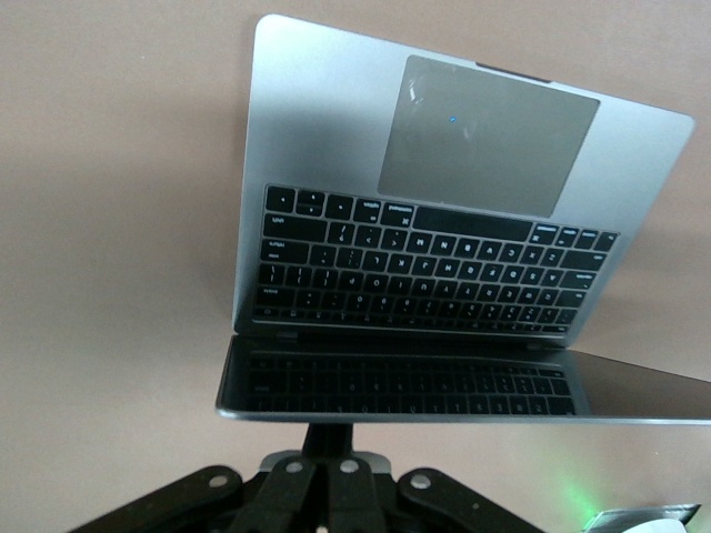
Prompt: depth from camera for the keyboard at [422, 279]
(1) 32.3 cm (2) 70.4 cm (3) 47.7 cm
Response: 1

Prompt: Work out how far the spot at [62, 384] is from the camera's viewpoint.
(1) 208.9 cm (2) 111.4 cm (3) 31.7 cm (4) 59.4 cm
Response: 3

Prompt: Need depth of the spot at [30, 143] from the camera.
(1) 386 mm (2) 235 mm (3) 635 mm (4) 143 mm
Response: 2

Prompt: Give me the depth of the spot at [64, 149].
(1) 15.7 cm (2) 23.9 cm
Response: 2

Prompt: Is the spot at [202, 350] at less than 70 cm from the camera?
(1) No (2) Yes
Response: 2

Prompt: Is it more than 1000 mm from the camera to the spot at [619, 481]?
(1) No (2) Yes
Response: 1

